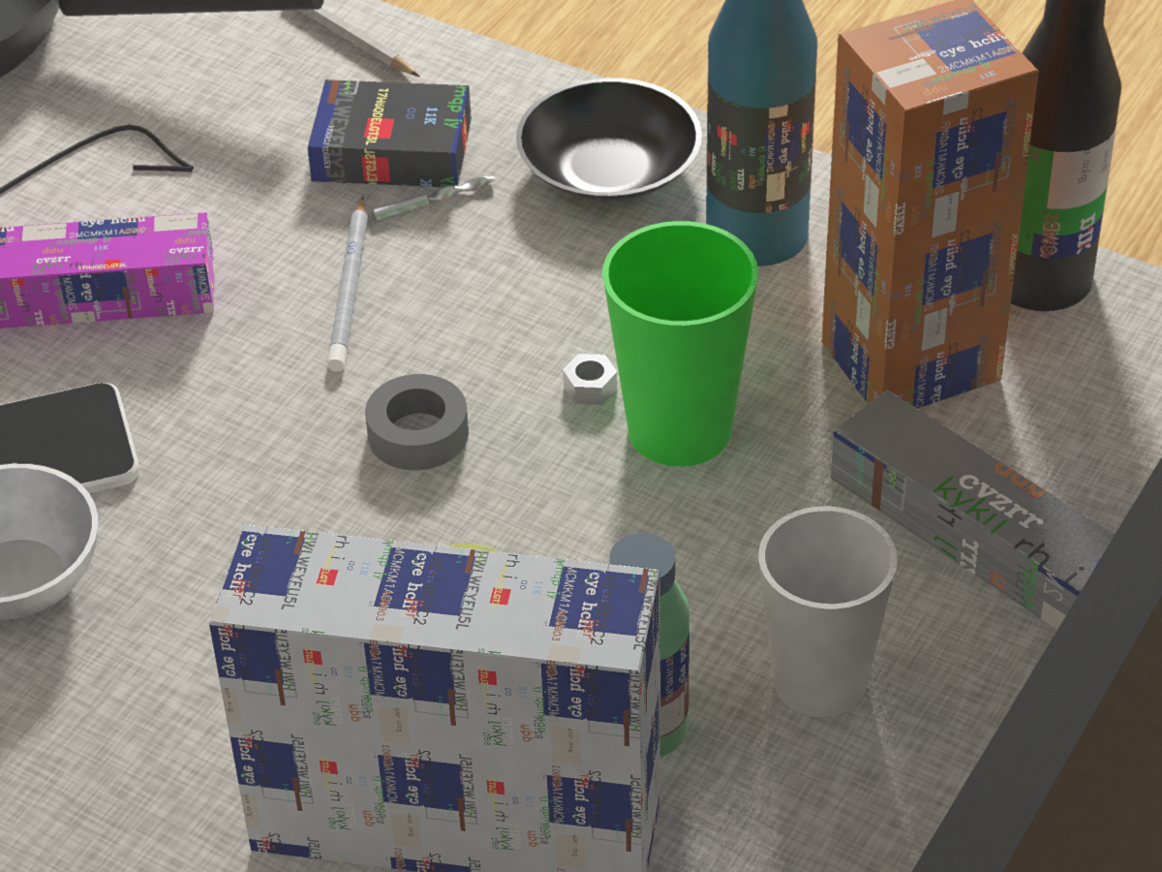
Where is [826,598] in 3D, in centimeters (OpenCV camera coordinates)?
(12.1, 8.0, 132.9)

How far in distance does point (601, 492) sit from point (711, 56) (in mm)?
248

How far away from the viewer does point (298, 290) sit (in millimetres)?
1551

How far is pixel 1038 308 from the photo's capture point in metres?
1.52

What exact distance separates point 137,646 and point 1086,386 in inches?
20.89

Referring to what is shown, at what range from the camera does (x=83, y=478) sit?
1437mm

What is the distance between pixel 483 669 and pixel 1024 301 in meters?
0.51

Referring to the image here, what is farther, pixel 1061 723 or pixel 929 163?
pixel 929 163

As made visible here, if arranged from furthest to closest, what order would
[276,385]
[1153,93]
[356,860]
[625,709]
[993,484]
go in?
1. [1153,93]
2. [276,385]
3. [993,484]
4. [356,860]
5. [625,709]

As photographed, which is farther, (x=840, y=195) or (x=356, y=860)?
(x=840, y=195)

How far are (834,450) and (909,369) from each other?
0.07 m

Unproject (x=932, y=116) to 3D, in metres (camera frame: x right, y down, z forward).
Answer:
(0.172, -0.156, 1.324)

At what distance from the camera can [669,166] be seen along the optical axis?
160.9 cm

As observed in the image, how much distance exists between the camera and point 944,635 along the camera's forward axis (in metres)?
1.36

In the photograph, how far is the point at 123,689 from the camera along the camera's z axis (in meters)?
1.34

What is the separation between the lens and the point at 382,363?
1.51 meters

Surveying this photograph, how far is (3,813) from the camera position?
1293 mm
